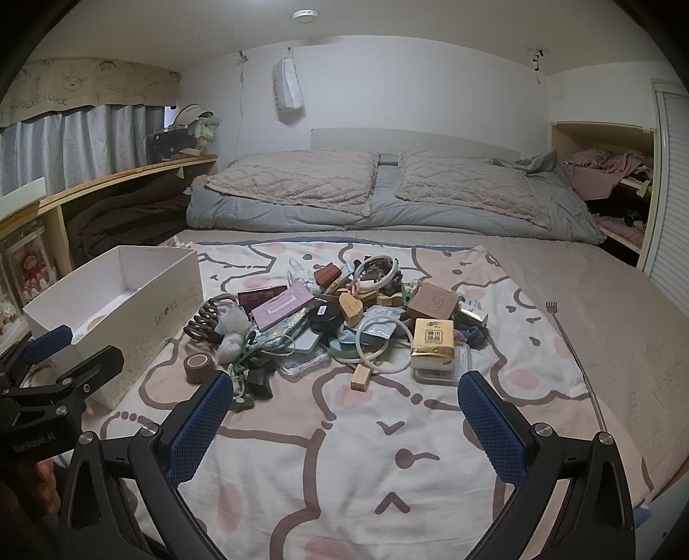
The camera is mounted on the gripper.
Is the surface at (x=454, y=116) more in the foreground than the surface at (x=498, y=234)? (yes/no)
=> no
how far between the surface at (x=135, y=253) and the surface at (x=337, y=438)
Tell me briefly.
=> About 55.7 cm, straight-line.
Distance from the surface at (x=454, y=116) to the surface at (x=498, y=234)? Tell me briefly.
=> About 71.5 cm apart.
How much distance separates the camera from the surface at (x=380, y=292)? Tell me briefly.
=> About 44.3 cm from the camera.
